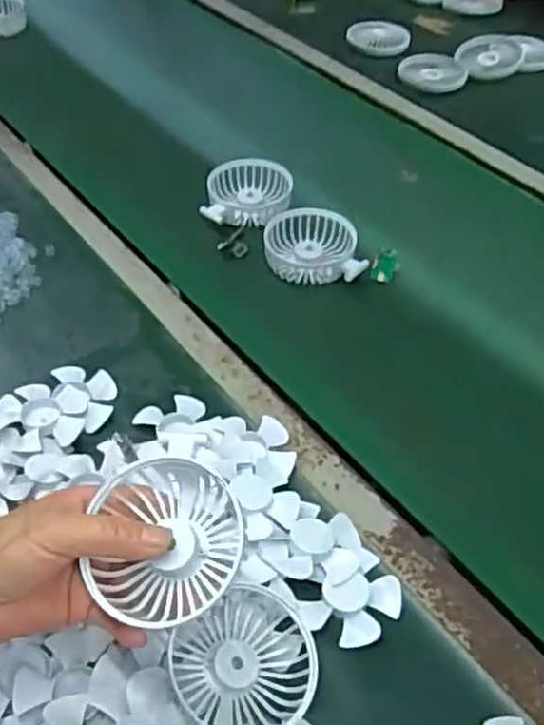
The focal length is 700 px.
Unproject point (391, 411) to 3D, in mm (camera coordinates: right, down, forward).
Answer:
(99, 45, 604)

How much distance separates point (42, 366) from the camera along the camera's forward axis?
1.975 ft

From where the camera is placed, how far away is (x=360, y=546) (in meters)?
0.492

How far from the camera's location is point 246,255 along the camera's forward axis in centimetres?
74.0

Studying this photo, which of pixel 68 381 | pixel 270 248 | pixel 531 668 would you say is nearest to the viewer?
pixel 531 668

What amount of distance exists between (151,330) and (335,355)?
0.551 ft

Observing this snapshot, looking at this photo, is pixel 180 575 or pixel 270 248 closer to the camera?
pixel 180 575

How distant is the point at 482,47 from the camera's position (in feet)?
3.513

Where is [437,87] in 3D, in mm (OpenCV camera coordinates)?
(219, -366, 1000)

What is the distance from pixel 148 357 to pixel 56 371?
81 millimetres

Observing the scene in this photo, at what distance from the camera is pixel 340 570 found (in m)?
0.472

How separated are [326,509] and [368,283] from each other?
0.267 meters

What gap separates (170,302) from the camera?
2.223 feet

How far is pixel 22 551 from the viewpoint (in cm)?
33.3

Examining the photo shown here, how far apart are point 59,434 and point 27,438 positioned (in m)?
0.025

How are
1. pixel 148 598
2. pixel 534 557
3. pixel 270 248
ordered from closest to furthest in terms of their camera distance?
pixel 148 598, pixel 534 557, pixel 270 248

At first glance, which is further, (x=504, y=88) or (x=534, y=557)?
(x=504, y=88)

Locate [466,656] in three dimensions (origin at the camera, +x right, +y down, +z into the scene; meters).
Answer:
(0.123, 0.189, 0.444)

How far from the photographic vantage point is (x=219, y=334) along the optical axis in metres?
0.653

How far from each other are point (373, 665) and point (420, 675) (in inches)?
1.17

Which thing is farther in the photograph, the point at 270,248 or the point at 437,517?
the point at 270,248

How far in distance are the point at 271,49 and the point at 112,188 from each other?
326 millimetres

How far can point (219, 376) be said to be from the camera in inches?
24.05
